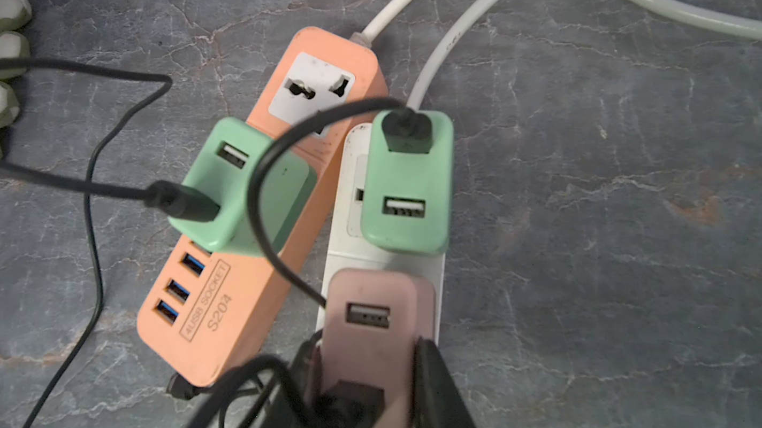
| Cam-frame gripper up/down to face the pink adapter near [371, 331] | up |
